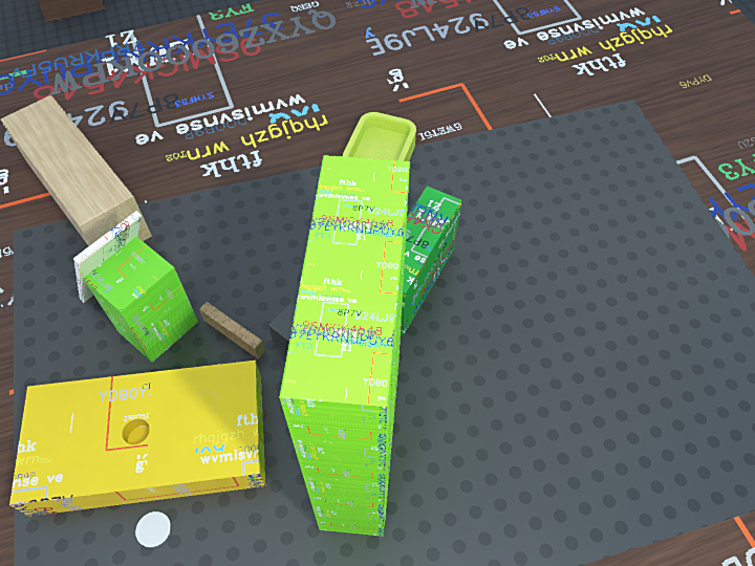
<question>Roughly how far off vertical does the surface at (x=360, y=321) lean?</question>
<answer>about 90°</answer>
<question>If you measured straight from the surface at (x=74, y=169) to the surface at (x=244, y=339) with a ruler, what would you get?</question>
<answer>about 20.6 centimetres</answer>
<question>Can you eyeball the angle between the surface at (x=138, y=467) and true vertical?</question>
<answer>about 90°</answer>
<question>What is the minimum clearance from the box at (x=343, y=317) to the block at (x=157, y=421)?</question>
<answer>about 4.2 centimetres</answer>
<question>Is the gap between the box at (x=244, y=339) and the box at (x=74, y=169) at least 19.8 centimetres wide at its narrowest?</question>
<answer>no</answer>
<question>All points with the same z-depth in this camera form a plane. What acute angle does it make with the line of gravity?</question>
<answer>about 58°</answer>
